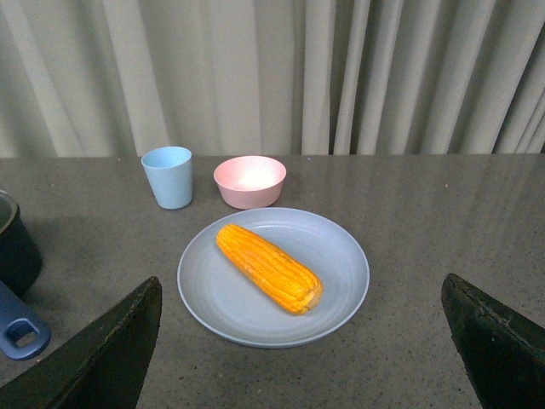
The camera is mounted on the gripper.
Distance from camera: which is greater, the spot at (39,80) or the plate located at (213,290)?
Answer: The spot at (39,80).
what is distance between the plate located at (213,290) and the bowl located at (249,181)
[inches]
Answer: 10.2 inches.
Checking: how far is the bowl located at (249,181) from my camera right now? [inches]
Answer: 23.9 inches.
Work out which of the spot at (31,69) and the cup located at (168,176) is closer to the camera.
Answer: The cup located at (168,176).
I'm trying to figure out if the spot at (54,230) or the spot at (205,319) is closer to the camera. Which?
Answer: The spot at (205,319).
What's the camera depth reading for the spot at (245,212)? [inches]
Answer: 19.1 inches.
